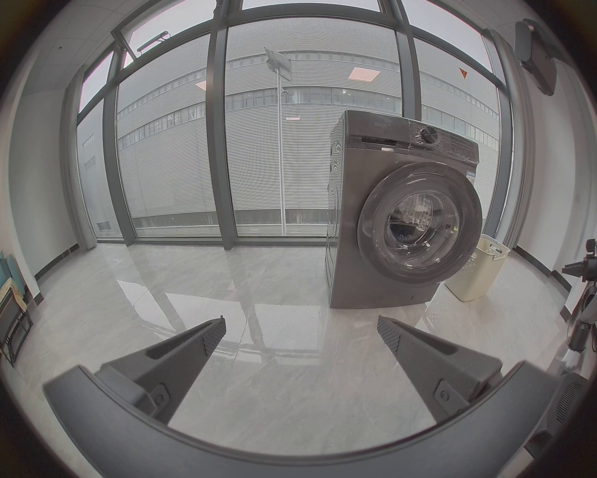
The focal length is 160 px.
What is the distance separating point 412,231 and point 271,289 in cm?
77.5

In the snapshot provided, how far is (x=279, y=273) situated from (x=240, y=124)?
3.759ft

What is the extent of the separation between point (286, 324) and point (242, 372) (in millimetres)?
280

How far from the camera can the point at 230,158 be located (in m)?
1.16

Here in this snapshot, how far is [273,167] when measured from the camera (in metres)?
1.19

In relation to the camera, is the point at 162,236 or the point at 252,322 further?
the point at 162,236

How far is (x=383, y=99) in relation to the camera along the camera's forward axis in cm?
90.5

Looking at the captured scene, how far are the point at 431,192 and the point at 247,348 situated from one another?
944 millimetres

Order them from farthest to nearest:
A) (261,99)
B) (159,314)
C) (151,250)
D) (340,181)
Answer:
(151,250) → (261,99) → (159,314) → (340,181)

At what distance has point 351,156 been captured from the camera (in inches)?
18.02

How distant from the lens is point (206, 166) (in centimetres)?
116.4

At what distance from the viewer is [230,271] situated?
105.7 cm

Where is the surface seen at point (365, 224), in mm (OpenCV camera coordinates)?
(226, -46, 513)

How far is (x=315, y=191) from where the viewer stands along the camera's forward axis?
125.4cm

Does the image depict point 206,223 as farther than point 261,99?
Yes

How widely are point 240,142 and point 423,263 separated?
1406 millimetres

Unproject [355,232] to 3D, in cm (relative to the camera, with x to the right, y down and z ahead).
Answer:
(20.8, -2.0, 56.5)

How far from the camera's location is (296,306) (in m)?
0.79

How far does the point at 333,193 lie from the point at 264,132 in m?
0.81

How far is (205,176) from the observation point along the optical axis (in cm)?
120.1

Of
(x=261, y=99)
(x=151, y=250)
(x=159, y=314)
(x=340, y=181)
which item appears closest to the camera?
(x=340, y=181)

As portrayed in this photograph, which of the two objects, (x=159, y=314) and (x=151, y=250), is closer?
(x=159, y=314)

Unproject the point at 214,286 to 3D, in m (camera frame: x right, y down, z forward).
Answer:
(-0.517, 0.298, 0.907)
